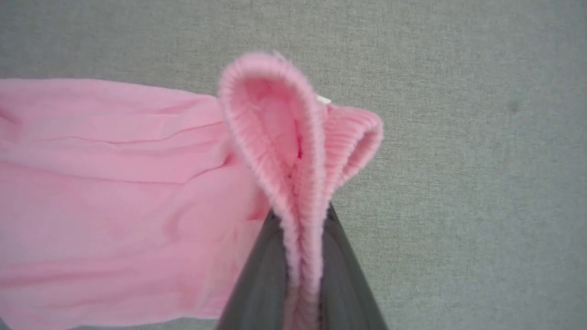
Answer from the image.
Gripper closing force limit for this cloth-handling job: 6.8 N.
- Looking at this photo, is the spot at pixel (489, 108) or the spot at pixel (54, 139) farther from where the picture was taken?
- the spot at pixel (489, 108)
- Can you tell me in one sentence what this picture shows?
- A gripper with dark fingers is holding up part of a soft pink cloth item above a plain grey surface.
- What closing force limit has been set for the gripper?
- The gripper's closing force limit is 6.8 N.
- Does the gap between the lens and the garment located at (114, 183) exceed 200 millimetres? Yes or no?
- no
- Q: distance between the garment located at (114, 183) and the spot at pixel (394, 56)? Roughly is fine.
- 198 millimetres
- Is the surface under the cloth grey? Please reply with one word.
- Yes
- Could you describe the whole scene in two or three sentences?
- A pink fabric item, probably a piece of clothing, lies partly spread out on the left over a grey, fabric-like surface. Near the middle, a ribbed, folded part of it is lifted towards the camera and looks blurry, with dark gripper fingers at the bottom. The right side of the surface is mostly empty.
